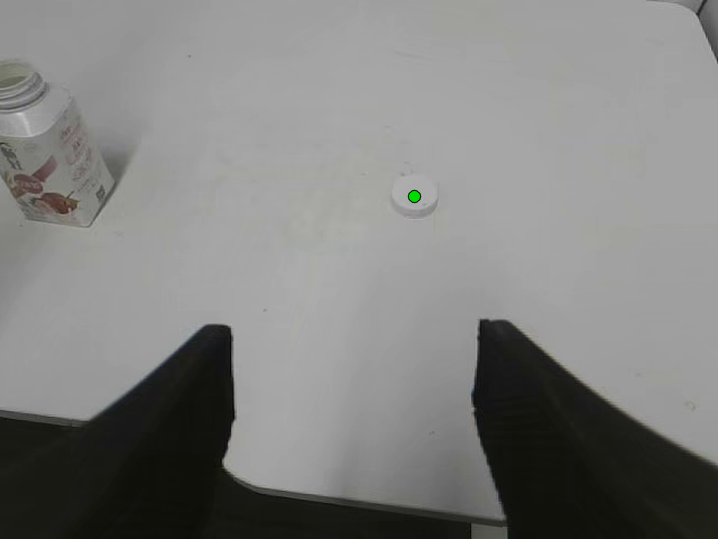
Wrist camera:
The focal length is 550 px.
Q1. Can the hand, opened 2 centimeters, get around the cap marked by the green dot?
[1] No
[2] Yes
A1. [1] No

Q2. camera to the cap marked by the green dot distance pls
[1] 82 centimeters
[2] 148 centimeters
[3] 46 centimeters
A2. [3] 46 centimeters

